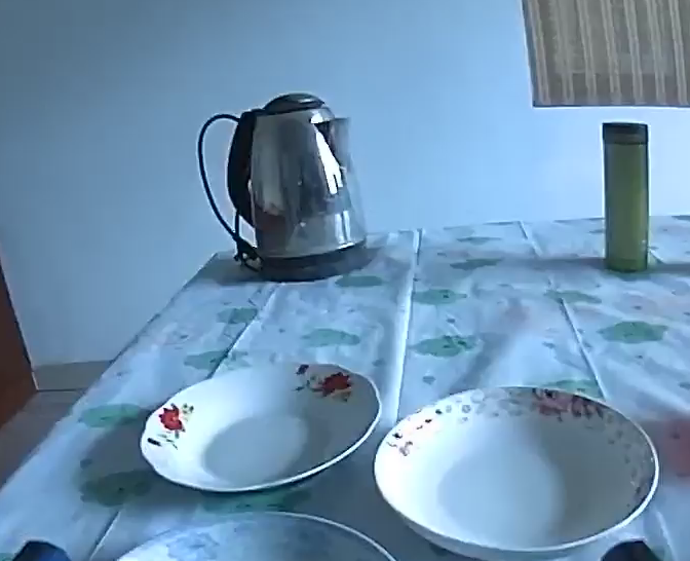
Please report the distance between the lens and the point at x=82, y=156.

222.3 cm

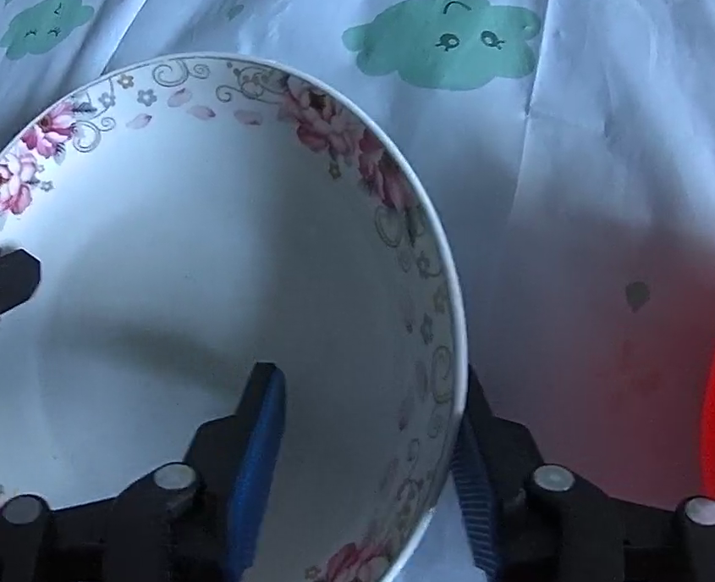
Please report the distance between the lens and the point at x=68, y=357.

15.2 cm

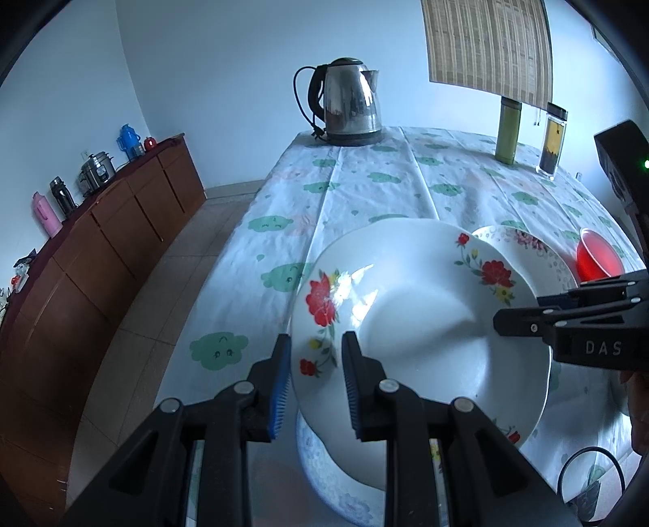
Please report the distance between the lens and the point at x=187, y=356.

23.1 cm

